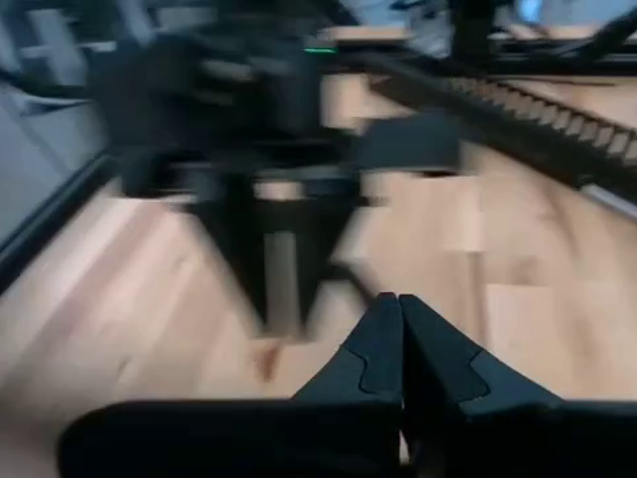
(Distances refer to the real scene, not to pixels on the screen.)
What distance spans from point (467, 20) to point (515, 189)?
0.255 m

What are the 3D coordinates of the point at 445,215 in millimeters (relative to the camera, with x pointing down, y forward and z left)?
(-20, 360, -109)

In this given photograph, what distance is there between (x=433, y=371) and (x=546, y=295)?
0.264m

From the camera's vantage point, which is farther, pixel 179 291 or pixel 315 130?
pixel 179 291

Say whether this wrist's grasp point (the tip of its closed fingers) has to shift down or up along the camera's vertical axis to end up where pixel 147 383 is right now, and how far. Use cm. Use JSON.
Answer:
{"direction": "down", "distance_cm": 7.1}

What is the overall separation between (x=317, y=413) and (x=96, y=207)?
17.37 inches

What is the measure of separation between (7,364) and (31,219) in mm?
136

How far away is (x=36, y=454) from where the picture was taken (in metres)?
0.256

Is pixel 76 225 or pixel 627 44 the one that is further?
pixel 627 44

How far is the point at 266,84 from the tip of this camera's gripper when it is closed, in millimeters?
108

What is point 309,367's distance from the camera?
27.4 cm

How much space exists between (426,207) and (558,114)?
0.151 m

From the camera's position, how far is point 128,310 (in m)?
0.328

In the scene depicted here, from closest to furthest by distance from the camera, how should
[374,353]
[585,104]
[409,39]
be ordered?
[374,353]
[585,104]
[409,39]

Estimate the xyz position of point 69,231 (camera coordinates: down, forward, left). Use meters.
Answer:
(-0.006, 0.402, 0.218)

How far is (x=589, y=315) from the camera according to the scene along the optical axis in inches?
10.78

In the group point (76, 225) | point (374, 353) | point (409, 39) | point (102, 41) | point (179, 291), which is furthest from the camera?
point (102, 41)

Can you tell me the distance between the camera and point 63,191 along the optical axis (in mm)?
418

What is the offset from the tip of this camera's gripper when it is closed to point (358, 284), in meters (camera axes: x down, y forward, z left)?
(0.014, 0.209, -0.009)

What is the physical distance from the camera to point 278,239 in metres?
0.213

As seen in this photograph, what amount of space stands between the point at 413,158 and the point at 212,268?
0.231 meters

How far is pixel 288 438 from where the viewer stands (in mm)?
35

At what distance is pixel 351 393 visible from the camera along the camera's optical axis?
2.36 inches

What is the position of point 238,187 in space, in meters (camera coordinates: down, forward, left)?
(-0.024, 0.204, 0.036)

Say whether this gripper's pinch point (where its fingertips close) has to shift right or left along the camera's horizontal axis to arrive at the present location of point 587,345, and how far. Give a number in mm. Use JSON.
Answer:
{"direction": "right", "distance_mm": 151}

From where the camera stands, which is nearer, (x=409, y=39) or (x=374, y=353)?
(x=374, y=353)

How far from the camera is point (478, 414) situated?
0.053 meters
